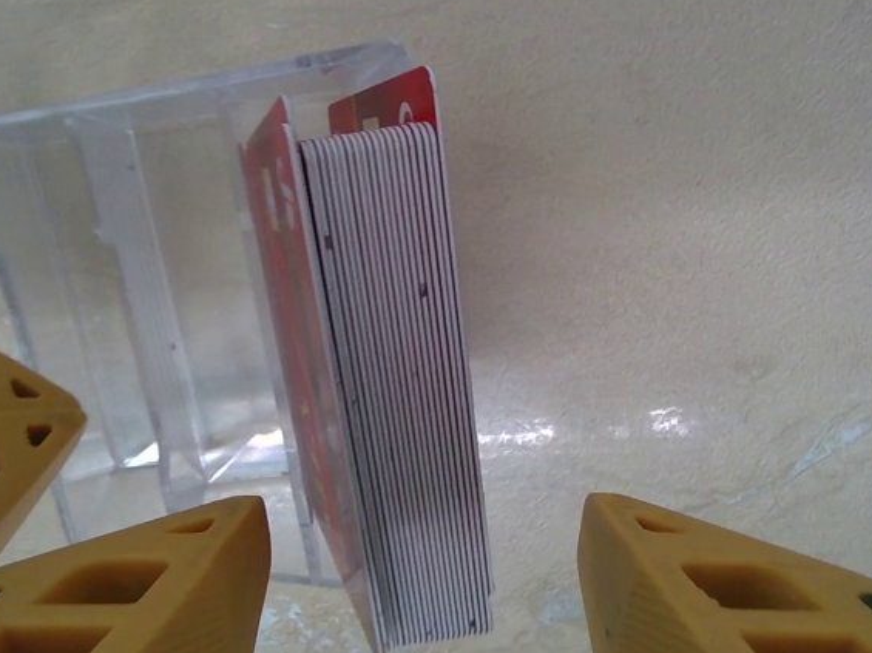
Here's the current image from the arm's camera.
In the wrist camera image, what side-to-side and up-down translation aligns the tool tip with the red credit card at [402, 99]?
A. left: 4 mm, up: 59 mm B. left: 4 mm, down: 59 mm

A. left: 4 mm, up: 59 mm

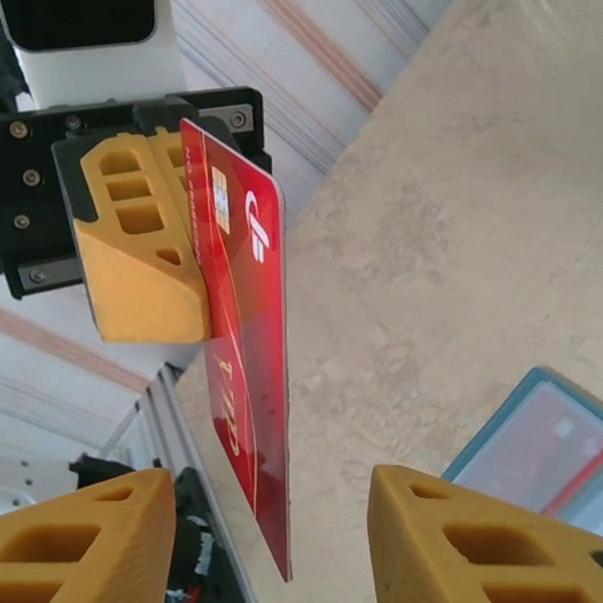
In the wrist camera image, what side-to-side and up-down translation aligns the tool tip with the red credit card at [237, 205]?
A. left: 6 mm, down: 46 mm B. left: 6 mm, up: 46 mm

B. left: 6 mm, up: 46 mm

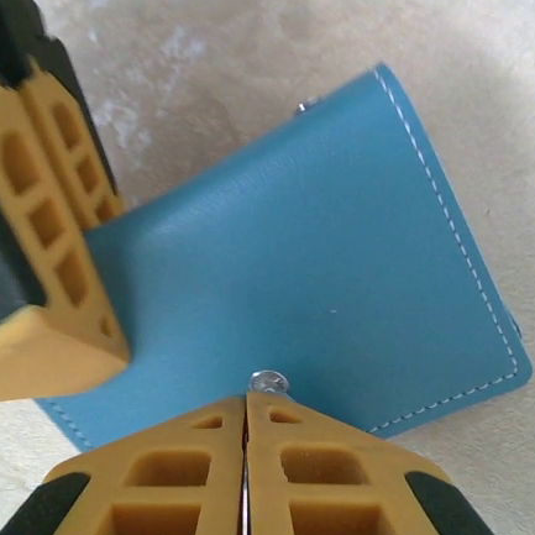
In the wrist camera image, what side-to-side and up-down translation aligns the tool tip with the blue wallet at [316, 260]?
A. right: 13 mm, up: 26 mm B. right: 13 mm, down: 26 mm

A. right: 13 mm, up: 26 mm

